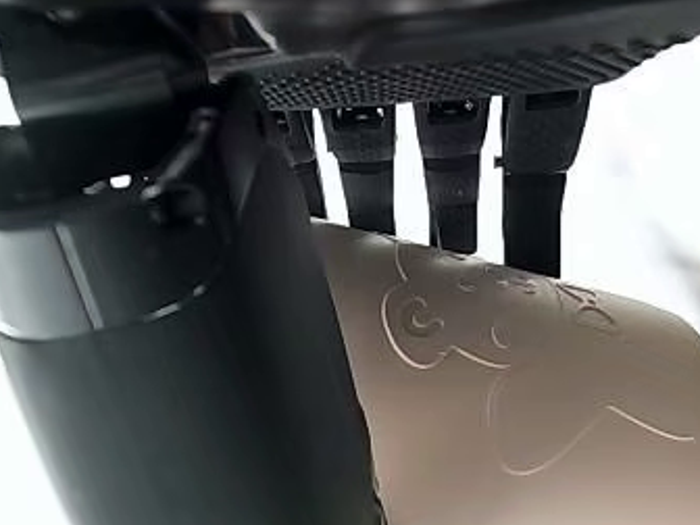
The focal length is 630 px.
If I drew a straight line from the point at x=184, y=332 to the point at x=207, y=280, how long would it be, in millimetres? I get 6 mm.
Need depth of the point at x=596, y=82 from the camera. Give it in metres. It's roughly 0.081 m from the lens.
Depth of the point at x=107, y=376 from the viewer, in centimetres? It's 6.3 cm away.
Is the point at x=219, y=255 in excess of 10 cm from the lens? No
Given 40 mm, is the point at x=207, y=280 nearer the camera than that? No
